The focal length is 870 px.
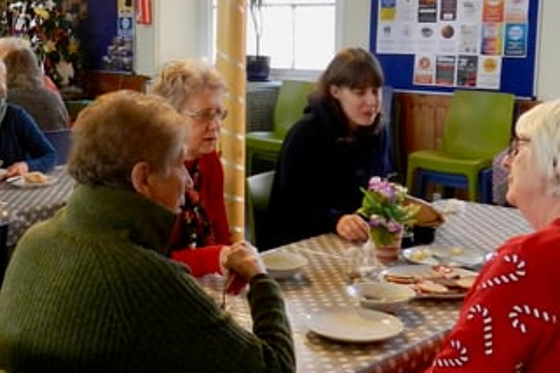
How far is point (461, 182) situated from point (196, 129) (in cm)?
320

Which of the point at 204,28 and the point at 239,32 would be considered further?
the point at 204,28

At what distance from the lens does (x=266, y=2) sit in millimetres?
6800

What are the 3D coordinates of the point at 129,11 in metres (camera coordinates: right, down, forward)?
(-1.27, -1.50, 7.29)

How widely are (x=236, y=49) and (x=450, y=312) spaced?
9.40ft

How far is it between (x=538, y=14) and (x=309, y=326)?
13.0 feet

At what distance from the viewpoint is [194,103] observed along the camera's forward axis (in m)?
2.57

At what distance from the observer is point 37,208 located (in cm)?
307

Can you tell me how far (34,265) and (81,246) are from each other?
4.1 inches

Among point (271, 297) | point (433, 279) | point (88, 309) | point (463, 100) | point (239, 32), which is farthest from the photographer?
point (463, 100)

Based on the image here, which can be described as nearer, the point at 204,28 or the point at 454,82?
the point at 454,82

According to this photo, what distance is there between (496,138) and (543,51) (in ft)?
1.87

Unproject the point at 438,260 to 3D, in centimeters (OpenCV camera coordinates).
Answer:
(41, 19, 243)

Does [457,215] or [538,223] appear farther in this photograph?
[457,215]

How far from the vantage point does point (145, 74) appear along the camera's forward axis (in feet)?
23.8

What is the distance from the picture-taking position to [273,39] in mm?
6867

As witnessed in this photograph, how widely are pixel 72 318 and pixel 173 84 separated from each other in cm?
128

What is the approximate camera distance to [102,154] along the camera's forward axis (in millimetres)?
1493

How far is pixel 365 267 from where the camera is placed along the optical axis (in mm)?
2302

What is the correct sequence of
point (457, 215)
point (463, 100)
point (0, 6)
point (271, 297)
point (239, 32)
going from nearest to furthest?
1. point (271, 297)
2. point (457, 215)
3. point (239, 32)
4. point (463, 100)
5. point (0, 6)

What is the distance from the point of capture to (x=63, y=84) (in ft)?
24.7

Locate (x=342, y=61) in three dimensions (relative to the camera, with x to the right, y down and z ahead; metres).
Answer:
(0.21, -0.42, 3.00)

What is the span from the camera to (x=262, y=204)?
9.94ft
